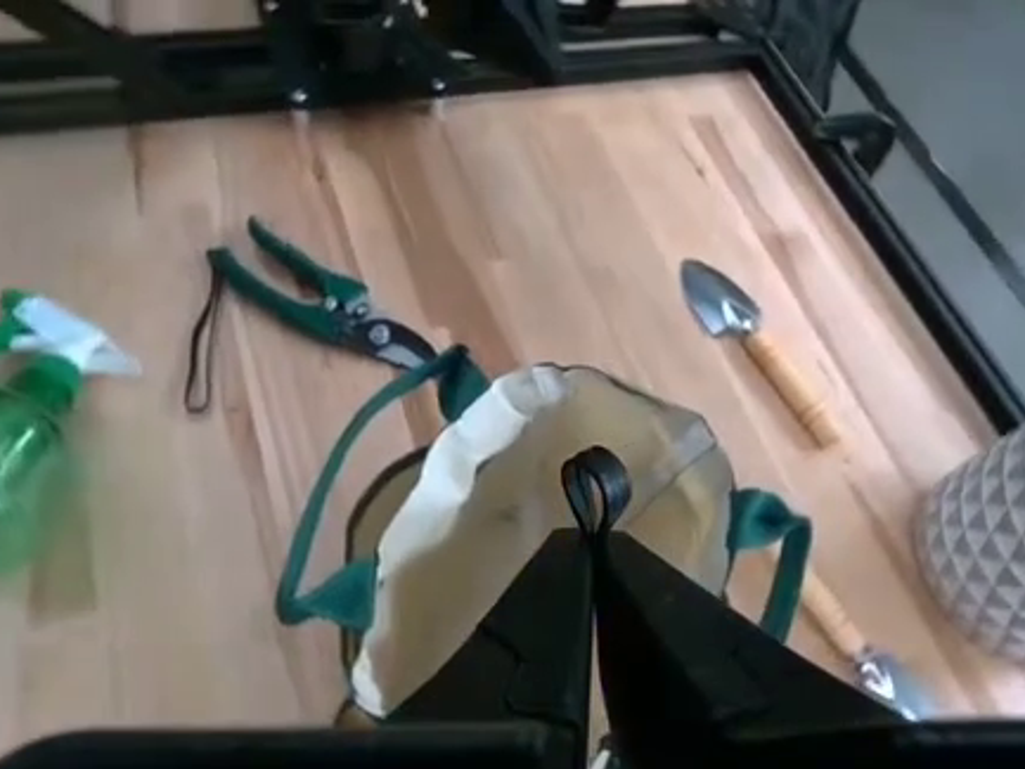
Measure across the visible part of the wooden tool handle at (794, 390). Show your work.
Actual size ≈ 9.4 cm
Opposite edges: (750, 335), (836, 442)
Apparent size = √((836 − 750)² + (442 − 335)²) = 137 px
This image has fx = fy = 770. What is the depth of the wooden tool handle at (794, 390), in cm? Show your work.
Distance = focal length × actual size / apparent size = 770 × 9.4 / 137 = 52.8 cm
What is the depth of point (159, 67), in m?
0.53
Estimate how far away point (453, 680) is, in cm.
6.4
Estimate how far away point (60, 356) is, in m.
0.42
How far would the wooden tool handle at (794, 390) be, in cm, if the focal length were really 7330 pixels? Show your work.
Distance = focal length × actual size / apparent size = 7330 × 9.4 / 137 = 502.9 cm
